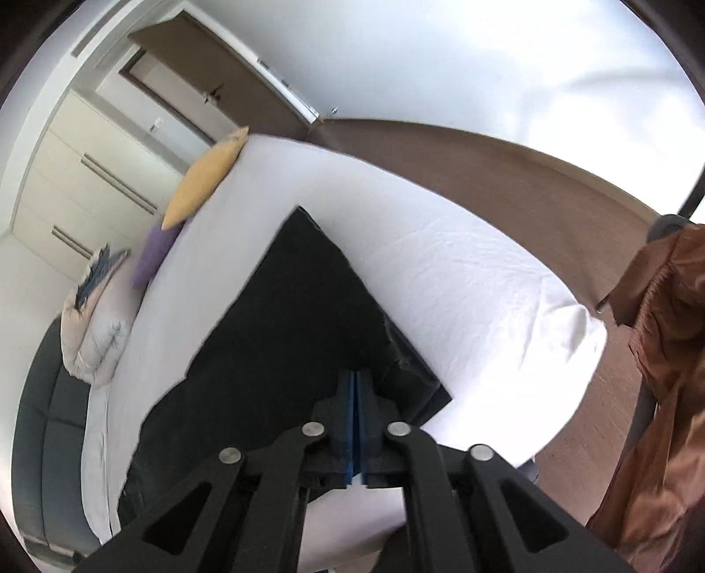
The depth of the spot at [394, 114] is 1.6 meters.
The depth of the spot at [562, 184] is 0.8 meters.
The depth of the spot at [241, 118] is 2.4 meters.
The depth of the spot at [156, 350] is 0.5 meters.
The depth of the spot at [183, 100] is 2.0 meters.
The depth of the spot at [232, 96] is 2.2 meters.
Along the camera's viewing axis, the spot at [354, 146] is 1.9 meters out.
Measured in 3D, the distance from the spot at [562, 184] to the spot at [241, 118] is 3.1 meters.
